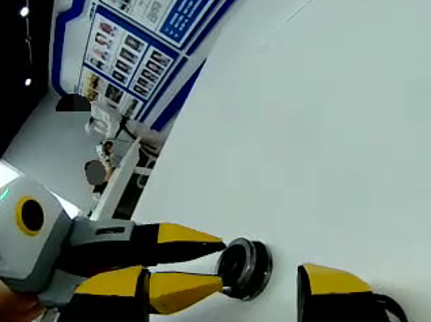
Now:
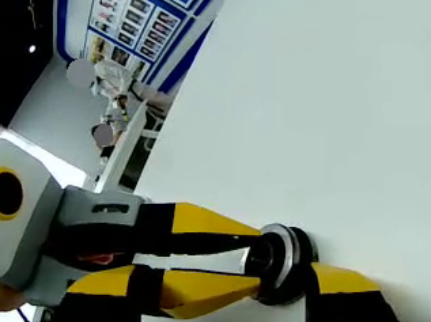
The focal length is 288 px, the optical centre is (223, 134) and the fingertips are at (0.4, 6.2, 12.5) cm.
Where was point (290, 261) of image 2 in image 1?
[248, 265]
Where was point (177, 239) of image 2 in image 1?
[161, 250]
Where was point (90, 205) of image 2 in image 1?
[94, 229]
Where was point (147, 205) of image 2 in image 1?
[138, 226]
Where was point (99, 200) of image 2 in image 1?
[101, 225]
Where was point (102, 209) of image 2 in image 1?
[104, 232]
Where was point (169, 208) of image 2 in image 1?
[155, 227]
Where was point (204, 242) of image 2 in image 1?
[181, 250]
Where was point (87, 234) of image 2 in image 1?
[92, 251]
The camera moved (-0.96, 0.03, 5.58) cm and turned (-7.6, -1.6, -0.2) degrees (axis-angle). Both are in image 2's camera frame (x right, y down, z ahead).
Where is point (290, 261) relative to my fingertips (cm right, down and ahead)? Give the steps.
In image 1: (248, 265)
Lens distortion: large, but it mostly cancels out here
Corrected for the turn = (248, 265) rotated by (7.6, 1.6, 0.2) degrees = (254, 222)
Parallax in y = 222 − 261 = -39 px
Pixels from centre = 222 − 134 = 88 px
Depth = (focal length × move down − pixels from centre × move ahead) / parallax = (288 × 0.03 − 88 × 5.58) / (-39) = (8.64 − 491.04) / (-39) = -482.4 / (-39) = 12.4 cm
Right of the camera ≈ 3.1 cm
Down from the camera ≈ 6.0 cm
Offset = (right, down, depth) − fingertips = (3.1, 6.0, 12.4) − (0.4, 6.2, 12.5) = (2.7, -0.2, -0.1) cm
Between the fingers? maybe
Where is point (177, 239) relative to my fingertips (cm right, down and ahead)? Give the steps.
In image 1: (161, 250)
Lens distortion: too large to triangulate
Depth ≈ 14.4 cm
Right of the camera ≈ -2.4 cm
Down from the camera ≈ 5.6 cm
Offset = (right, down, depth) − fingertips = (-2.4, 5.6, 14.4) − (0.4, 6.2, 12.5) = (-2.8, -0.6, 1.9) cm
Between the fingers? no
